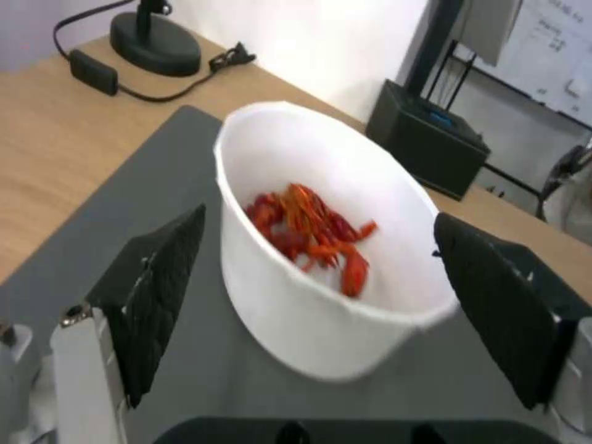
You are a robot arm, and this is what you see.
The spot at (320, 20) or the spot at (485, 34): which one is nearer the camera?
spot at (320, 20)

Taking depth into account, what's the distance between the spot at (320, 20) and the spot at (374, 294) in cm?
49.4

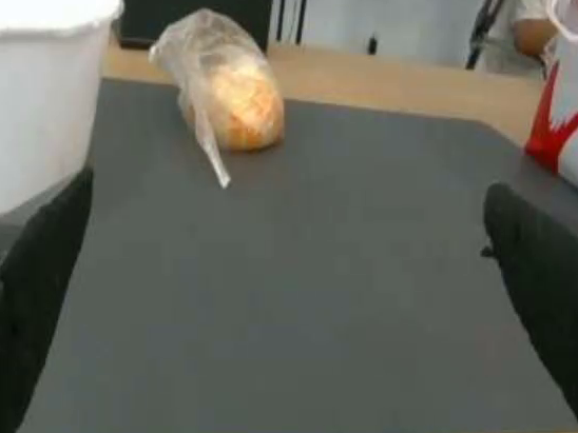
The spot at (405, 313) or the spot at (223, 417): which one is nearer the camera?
spot at (223, 417)

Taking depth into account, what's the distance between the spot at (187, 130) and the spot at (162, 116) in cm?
3.1

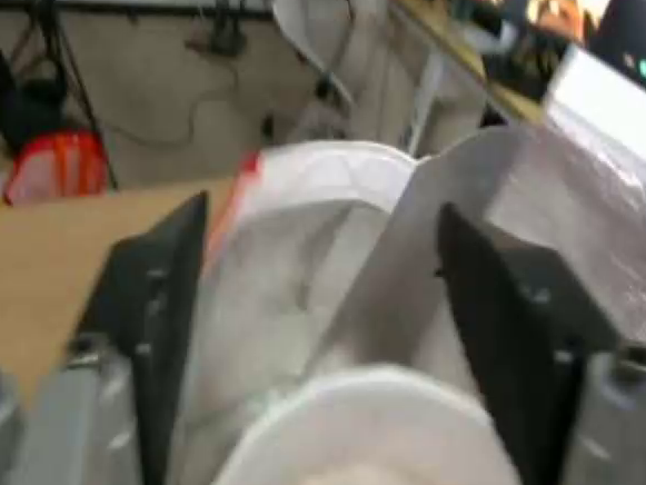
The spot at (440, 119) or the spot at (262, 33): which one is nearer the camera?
spot at (440, 119)

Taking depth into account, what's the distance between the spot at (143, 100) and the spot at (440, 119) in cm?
131.5

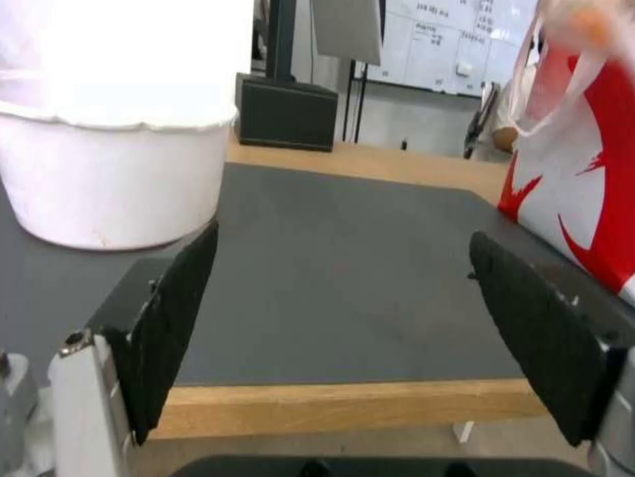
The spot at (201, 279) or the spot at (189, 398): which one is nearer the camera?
spot at (201, 279)

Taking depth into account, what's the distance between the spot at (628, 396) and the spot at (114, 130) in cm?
28.6

